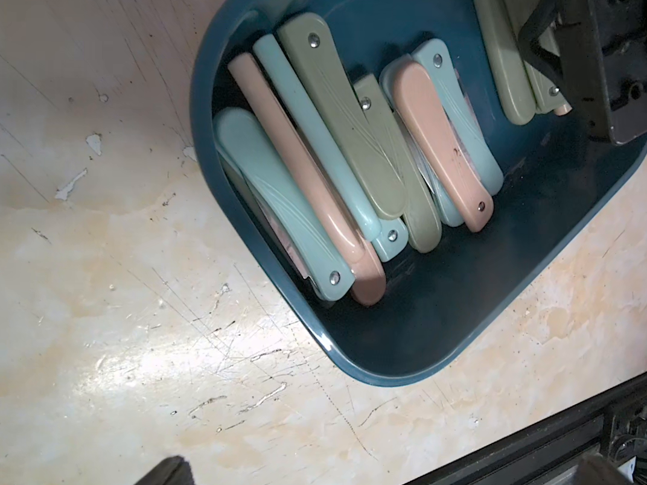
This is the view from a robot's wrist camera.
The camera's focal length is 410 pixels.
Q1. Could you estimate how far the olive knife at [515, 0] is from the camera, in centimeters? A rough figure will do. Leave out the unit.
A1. 22

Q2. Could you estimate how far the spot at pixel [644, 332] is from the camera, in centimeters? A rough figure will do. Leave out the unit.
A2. 37

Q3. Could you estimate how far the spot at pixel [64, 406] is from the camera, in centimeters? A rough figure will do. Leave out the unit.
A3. 19

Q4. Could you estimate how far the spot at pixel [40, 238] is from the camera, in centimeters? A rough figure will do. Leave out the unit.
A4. 18

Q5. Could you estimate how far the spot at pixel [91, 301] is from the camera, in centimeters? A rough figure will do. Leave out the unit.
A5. 19

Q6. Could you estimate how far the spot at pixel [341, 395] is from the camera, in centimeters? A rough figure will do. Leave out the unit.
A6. 24

